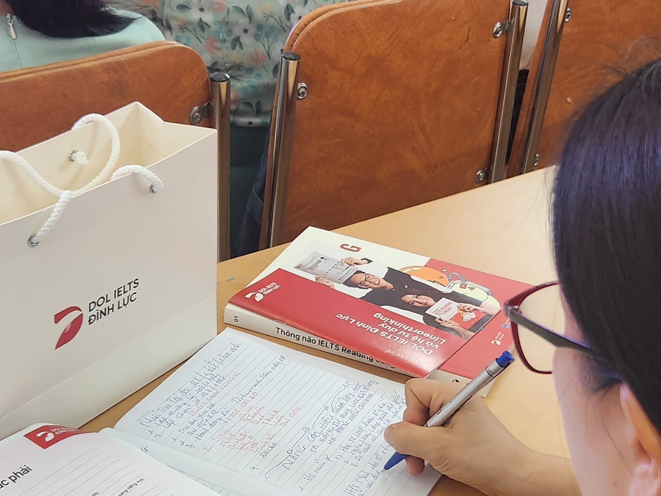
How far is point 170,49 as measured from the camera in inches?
51.6

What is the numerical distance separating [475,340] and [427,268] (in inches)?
6.0

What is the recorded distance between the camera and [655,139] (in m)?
0.47

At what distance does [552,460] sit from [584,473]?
20 centimetres

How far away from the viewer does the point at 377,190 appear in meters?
1.74

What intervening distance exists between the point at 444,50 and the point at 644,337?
1227 millimetres

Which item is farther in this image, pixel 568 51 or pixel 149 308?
pixel 568 51

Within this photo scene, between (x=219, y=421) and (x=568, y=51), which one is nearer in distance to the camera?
(x=219, y=421)

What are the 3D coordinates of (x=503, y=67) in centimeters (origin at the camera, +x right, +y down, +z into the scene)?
(30, -31, 179)

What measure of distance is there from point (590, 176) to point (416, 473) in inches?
15.8

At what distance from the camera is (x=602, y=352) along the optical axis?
0.50 metres

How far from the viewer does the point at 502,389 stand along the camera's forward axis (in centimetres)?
95

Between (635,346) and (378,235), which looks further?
(378,235)

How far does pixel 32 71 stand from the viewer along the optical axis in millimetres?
1171

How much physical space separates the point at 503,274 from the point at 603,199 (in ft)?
2.18

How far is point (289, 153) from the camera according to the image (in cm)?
156

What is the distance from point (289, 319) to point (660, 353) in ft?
1.92

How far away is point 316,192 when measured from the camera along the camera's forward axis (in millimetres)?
1659

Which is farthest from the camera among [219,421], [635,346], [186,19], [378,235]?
[186,19]

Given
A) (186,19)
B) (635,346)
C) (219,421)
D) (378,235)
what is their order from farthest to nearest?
(186,19)
(378,235)
(219,421)
(635,346)

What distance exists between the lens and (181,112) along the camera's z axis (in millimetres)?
1378

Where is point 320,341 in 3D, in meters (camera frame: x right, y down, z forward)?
(-0.01, 0.09, 1.00)

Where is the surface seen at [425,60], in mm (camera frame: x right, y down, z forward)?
(150, -291, 1621)
